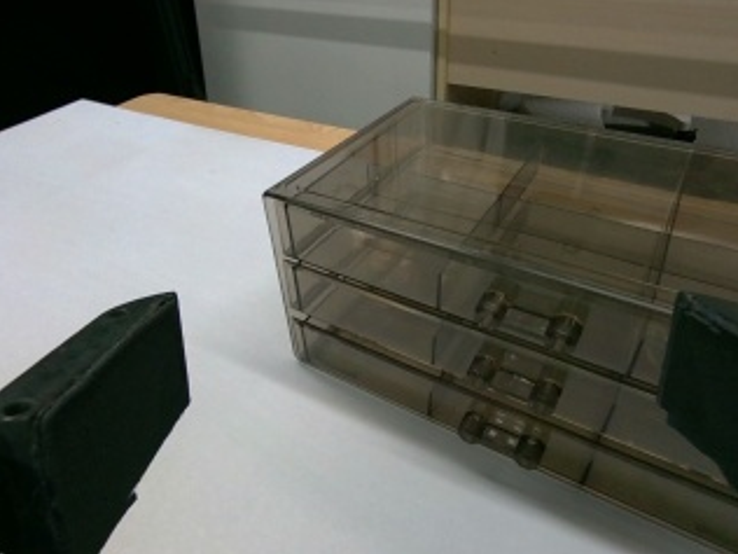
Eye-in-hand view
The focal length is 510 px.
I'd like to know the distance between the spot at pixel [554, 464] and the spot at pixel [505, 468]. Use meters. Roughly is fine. Looks like 0.02 meters.
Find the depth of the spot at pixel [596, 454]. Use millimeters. It's 198 millimeters away.
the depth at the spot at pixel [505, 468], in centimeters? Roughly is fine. 22 centimeters.
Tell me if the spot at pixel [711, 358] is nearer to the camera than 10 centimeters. Yes.
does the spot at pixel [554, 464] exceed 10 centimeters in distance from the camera Yes.
